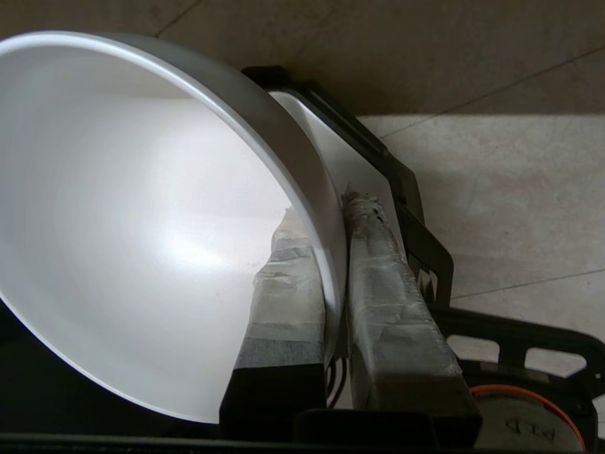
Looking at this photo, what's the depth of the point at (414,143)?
65.9 centimeters
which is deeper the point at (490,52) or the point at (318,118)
The point at (490,52)
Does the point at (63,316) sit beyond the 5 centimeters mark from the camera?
Yes
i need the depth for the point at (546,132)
58.5 centimeters
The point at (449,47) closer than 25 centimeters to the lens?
No
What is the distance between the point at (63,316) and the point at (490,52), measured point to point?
61.7 centimeters
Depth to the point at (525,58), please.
55.1 centimeters
